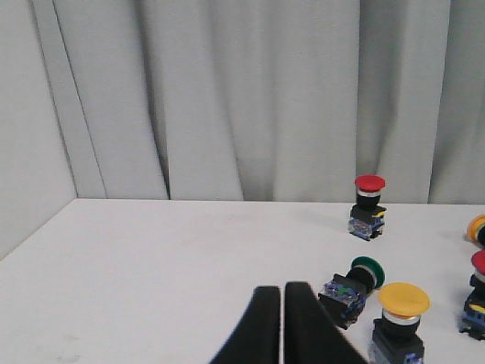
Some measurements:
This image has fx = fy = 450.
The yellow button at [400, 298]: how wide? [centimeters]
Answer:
The yellow button at [400, 298] is approximately 3.6 centimeters in width.
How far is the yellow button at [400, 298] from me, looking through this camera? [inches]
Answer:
From the viewpoint of this photo, the yellow button at [400, 298] is 13.4 inches away.
